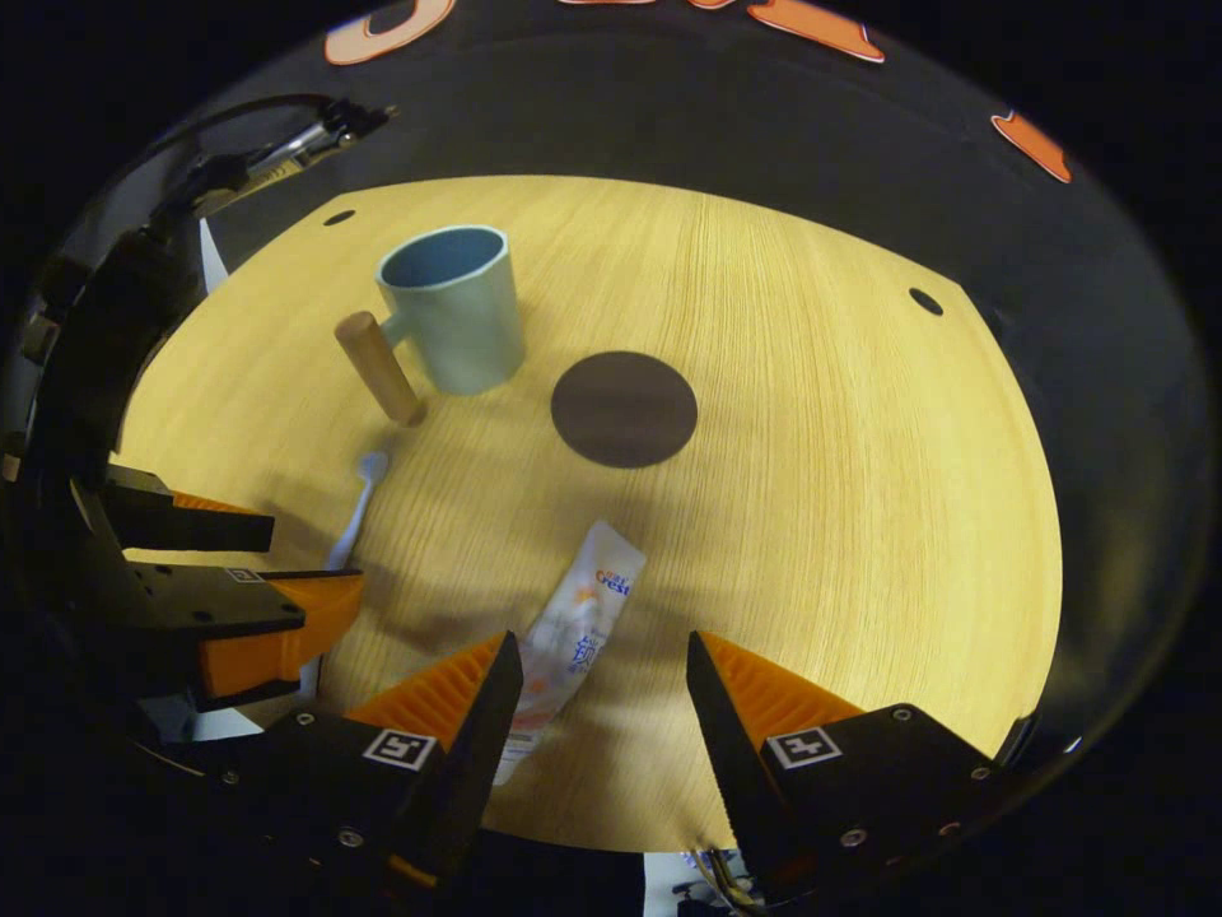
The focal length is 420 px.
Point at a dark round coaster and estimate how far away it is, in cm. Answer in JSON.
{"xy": [620, 403], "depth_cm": 23.8}
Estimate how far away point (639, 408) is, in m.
0.24
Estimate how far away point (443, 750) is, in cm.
7.3
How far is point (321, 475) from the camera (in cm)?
22.6
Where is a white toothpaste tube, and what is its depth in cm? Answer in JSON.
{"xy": [569, 634], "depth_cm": 17.6}
